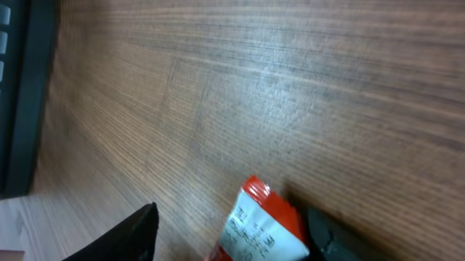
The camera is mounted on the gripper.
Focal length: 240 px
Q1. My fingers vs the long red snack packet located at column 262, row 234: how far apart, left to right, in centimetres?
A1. Close to 1.2 cm to the right.

